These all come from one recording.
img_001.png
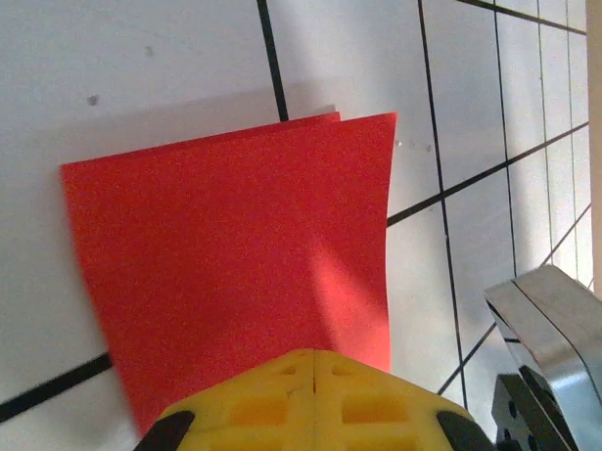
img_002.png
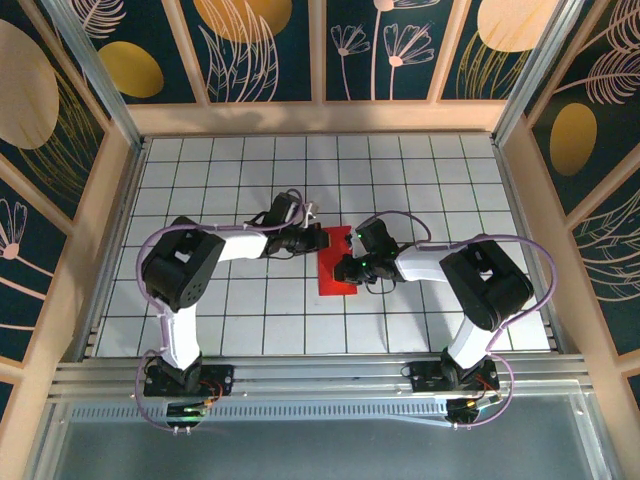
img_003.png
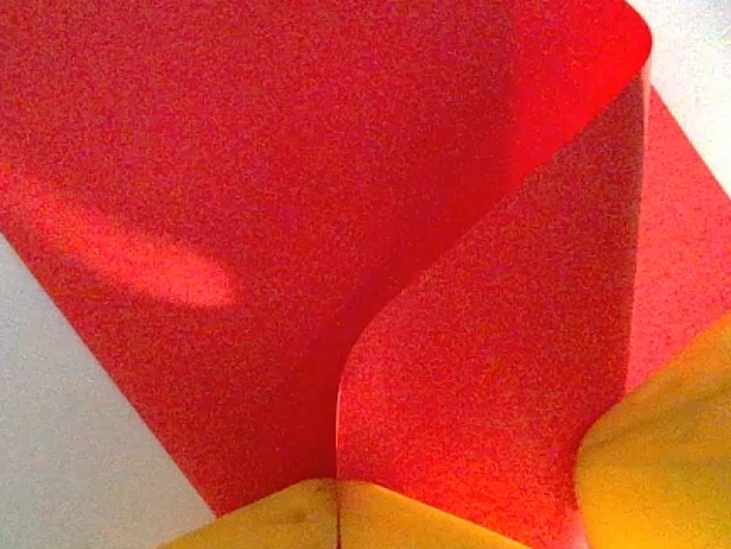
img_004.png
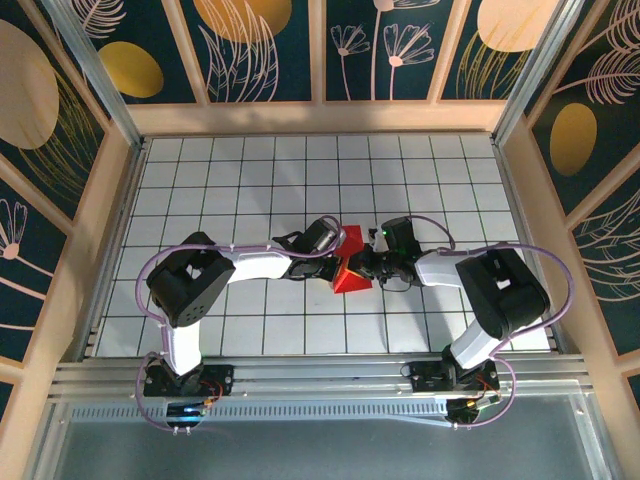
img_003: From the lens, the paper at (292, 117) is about 0.096 m away.
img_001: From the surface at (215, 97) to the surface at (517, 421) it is 0.159 m.
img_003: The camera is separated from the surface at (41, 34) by 0.085 m.
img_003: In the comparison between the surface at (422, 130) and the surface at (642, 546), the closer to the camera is the surface at (642, 546).
